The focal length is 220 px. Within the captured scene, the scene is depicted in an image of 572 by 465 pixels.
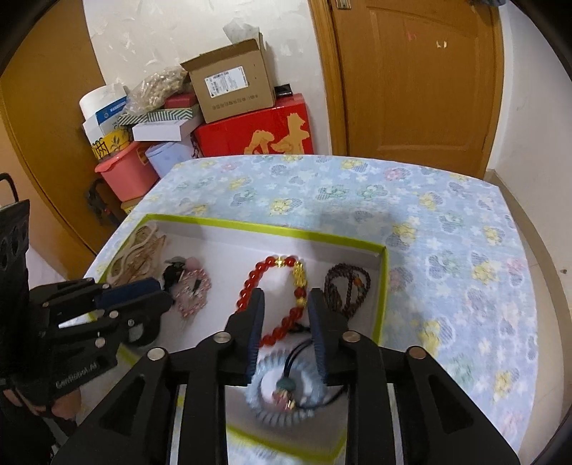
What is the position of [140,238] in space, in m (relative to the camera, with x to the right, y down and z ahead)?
(-0.164, -0.002, 0.212)

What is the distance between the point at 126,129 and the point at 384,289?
928mm

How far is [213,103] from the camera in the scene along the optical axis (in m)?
0.596

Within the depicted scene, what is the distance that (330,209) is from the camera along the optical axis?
230mm

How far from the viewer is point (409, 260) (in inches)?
6.74

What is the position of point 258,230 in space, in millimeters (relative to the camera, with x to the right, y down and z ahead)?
(-23, -9, 191)

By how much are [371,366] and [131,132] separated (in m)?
0.950

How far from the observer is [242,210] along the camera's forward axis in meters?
0.259

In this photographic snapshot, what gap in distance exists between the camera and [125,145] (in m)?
0.603

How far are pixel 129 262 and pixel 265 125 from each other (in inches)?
24.58

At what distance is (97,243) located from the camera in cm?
65.4

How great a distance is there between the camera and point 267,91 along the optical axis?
1.899 ft

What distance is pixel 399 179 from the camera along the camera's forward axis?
9.55 inches

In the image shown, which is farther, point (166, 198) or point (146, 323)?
point (166, 198)

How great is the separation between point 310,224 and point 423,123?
883mm

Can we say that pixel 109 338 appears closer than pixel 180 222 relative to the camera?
Yes

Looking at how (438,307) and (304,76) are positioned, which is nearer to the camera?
(438,307)

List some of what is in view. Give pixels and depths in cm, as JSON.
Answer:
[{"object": "blue floral tablecloth", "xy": [446, 228], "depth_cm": 18.2}]
